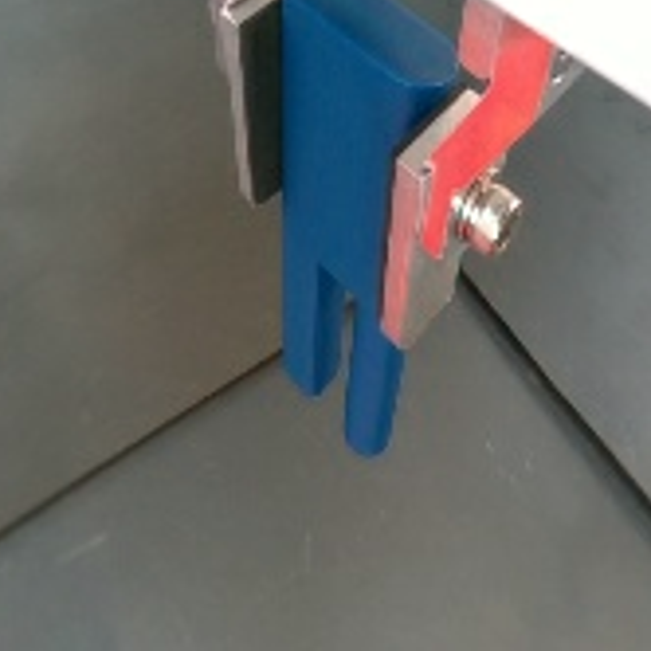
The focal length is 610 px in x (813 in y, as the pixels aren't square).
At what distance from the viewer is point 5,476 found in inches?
12.51

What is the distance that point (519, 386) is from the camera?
40.1 centimetres

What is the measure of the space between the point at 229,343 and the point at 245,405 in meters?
0.031

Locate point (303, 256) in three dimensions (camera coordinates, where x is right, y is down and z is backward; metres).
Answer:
(-0.006, -0.014, -0.162)

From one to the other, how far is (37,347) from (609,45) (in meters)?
0.313

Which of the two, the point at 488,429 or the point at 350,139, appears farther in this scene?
the point at 488,429

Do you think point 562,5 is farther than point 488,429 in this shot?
No

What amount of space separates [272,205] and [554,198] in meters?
0.184

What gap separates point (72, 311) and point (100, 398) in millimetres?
39

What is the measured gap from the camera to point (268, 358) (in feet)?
1.282

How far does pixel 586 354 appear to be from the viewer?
0.383 m

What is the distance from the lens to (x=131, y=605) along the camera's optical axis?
0.313 meters

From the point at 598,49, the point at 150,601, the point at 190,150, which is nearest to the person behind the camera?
the point at 598,49

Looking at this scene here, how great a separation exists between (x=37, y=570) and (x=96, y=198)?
0.153 m

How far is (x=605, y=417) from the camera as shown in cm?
37.3

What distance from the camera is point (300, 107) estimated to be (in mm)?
136

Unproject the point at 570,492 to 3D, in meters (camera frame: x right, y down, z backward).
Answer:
(0.147, 0.075, -0.367)

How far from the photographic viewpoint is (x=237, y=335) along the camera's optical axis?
37.4 cm

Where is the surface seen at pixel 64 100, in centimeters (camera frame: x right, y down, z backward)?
(-13.7, -8.9, -31.9)

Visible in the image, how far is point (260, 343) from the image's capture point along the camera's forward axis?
1.256ft

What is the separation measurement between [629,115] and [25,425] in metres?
0.382

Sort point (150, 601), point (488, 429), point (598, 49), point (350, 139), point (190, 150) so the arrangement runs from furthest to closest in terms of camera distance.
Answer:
point (488, 429), point (190, 150), point (150, 601), point (350, 139), point (598, 49)

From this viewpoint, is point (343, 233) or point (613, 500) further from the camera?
point (613, 500)
